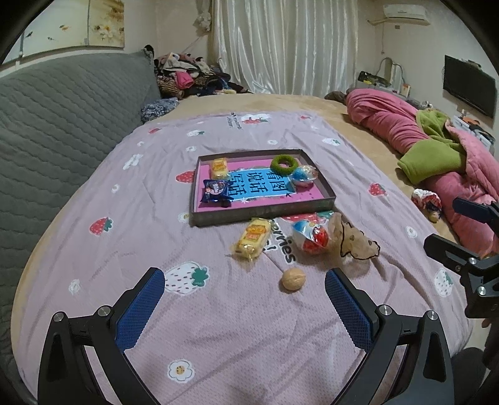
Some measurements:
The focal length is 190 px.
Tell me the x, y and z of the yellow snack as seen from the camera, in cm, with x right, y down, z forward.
(1.1, 4.1, 31.4)
